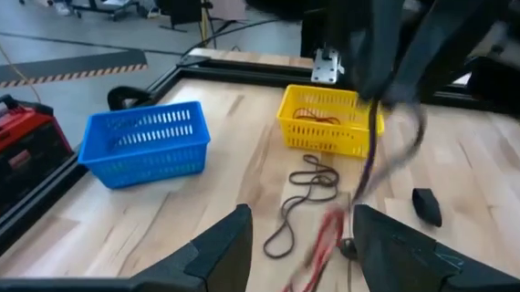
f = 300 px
Input: which one closer to gripper, the yellow basket @ [342, 138] or the blue basket @ [145, 142]? Reply in plain English.
Output: Of the yellow basket @ [342, 138] and the blue basket @ [145, 142], the manipulator's fingertips sit nearer to the yellow basket.
